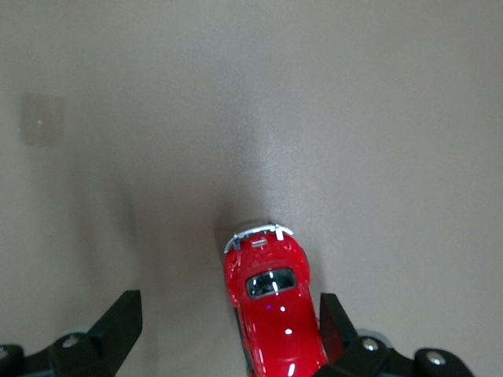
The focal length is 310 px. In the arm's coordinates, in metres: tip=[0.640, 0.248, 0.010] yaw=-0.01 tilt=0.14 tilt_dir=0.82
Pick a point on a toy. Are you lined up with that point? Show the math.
Toy: at (271, 306)
Where the gripper would land: (233, 300)
Offset right in the picture ≈ 0.018 m
Offset up in the picture ≈ 0.003 m
Picture right, in the arm's axes = (cos(yaw), sin(yaw)) = (cos(-0.01), sin(-0.01)) = (1.000, -0.010)
Picture up, in the arm's axes = (-sin(yaw), cos(yaw)) = (0.010, 1.000)
Move = offset right × picture right + offset up × picture up = 0.018 × (1.000, -0.010) + 0.003 × (0.010, 1.000) = (0.018, 0.003) m
Goal = tip + move = (0.640, 0.248) + (0.018, 0.003) = (0.658, 0.251) m
Distance to move = √(0.018² + 0.003²) = 0.018 m
Lined up (within 0.02 m)? 0.018 < 0.02, so yes
